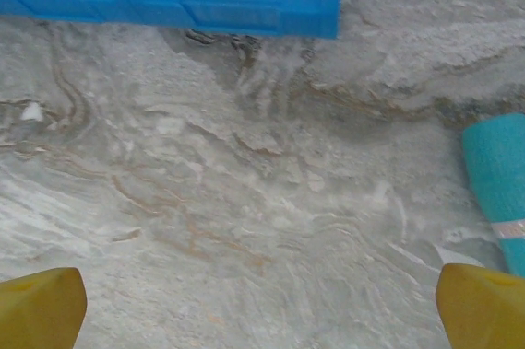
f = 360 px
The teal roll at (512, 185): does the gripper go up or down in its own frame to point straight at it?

down

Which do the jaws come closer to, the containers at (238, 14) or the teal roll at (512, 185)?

the teal roll

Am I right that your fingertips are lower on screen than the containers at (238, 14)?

yes

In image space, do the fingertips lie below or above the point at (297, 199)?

below

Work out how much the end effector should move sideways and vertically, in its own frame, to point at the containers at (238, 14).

left: 14 mm, up: 49 mm

